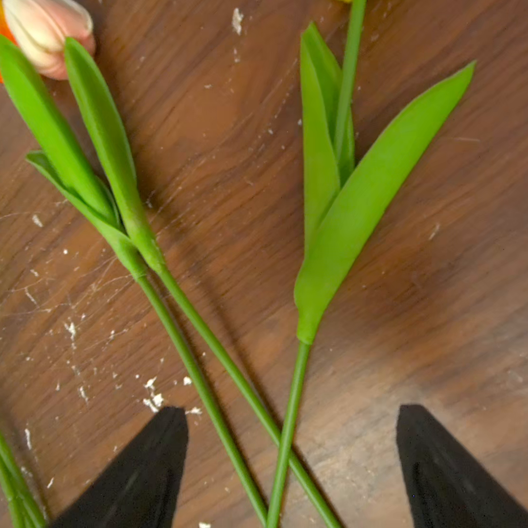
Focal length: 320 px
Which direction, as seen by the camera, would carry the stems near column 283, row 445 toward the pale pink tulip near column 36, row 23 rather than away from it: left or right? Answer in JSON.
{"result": "left"}

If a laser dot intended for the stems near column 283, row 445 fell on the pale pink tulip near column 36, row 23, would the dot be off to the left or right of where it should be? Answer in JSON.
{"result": "left"}

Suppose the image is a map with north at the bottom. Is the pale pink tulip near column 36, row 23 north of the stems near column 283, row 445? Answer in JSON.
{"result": "no"}

